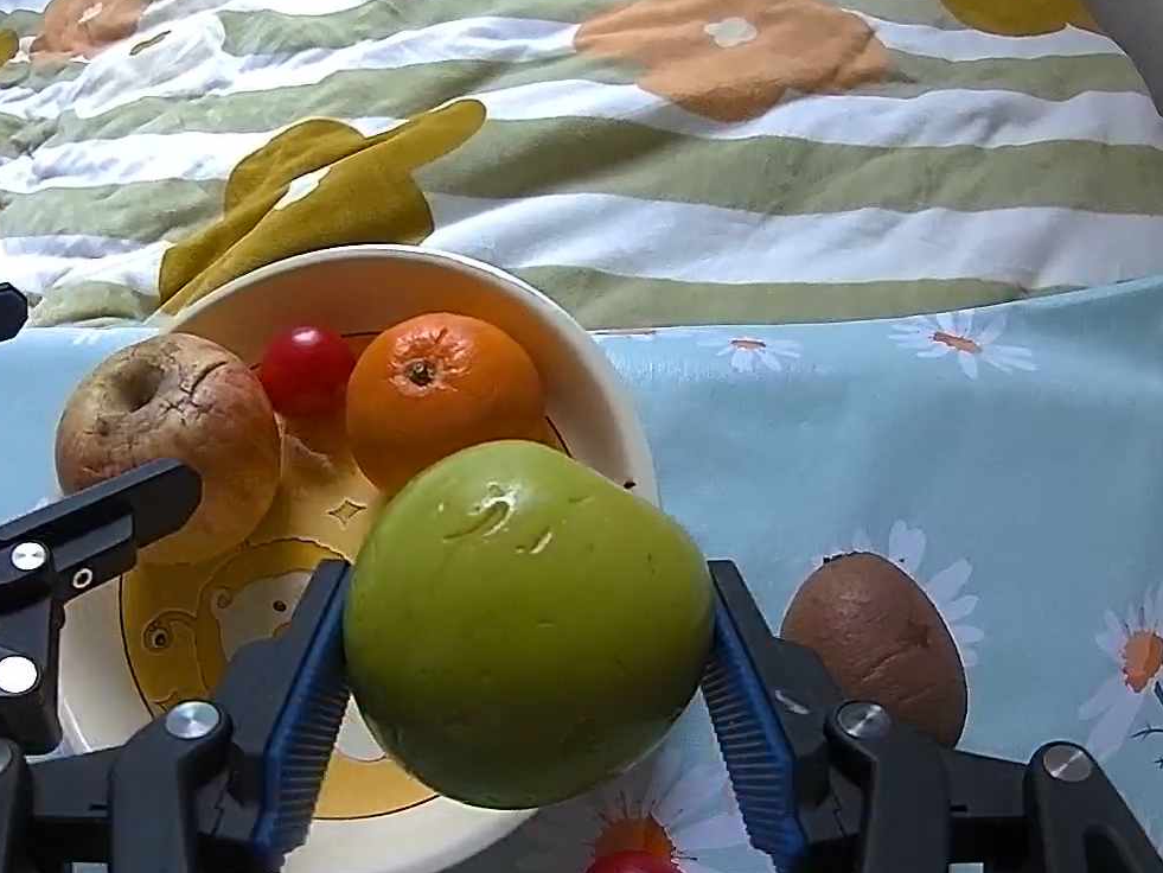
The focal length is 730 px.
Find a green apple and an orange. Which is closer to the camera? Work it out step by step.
Green apple: at (529, 610), depth ~ 8.9 cm
Orange: at (443, 384), depth ~ 19.1 cm
Compare the depths: 8.9 < 19.1
Closer to the camera: green apple
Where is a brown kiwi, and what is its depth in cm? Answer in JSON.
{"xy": [871, 625], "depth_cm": 15.9}
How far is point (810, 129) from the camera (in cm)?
52.6
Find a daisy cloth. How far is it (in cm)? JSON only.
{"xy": [1075, 465], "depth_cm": 19.6}
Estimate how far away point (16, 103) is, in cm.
79.9
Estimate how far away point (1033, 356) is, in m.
0.228
